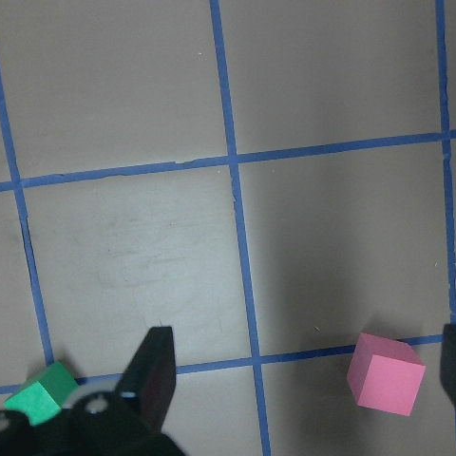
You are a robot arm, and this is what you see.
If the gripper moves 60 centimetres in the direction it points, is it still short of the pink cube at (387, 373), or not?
No
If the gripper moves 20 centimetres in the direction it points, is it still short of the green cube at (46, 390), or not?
Yes
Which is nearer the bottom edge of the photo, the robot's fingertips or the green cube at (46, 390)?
The green cube at (46, 390) is nearer the bottom of the photo than the robot's fingertips.
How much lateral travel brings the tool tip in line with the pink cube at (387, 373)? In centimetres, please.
Just about 10.1 centimetres right.
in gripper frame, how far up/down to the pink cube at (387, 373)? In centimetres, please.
Move the gripper 18.0 centimetres down.
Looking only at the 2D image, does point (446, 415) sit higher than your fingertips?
No.
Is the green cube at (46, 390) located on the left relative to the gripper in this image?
Yes
